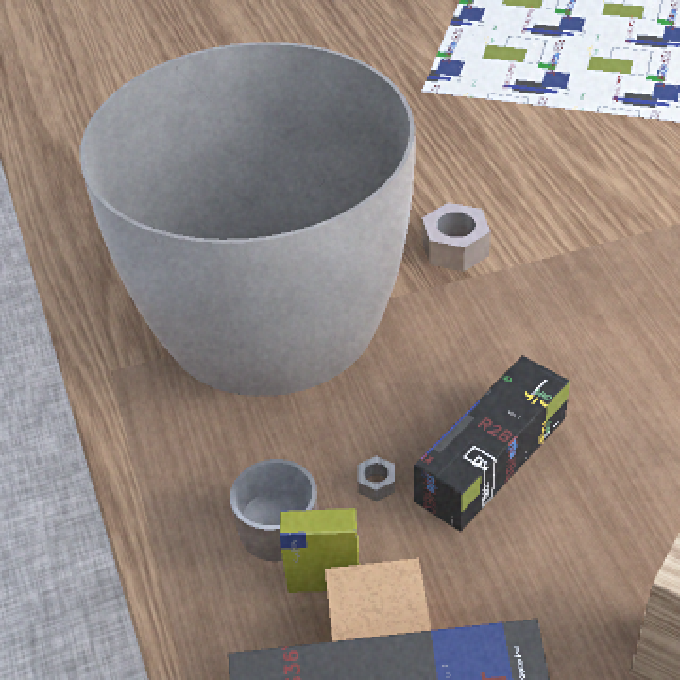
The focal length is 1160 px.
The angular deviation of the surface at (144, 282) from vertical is 6 deg.
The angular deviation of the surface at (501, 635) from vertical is 75 deg.
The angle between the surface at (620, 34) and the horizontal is 0 deg.
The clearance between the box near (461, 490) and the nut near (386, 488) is 0.012 meters.
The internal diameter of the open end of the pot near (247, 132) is 0.170 meters.
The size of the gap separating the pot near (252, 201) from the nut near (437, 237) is 0.034 meters.
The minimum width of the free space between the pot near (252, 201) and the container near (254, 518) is 0.058 meters.
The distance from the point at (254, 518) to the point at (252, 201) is 0.227 meters.
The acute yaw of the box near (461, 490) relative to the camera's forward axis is 44 deg.
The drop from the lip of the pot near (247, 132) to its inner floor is 0.129 meters.
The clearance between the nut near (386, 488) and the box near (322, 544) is 0.041 meters.
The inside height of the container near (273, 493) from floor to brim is 0.022 meters.
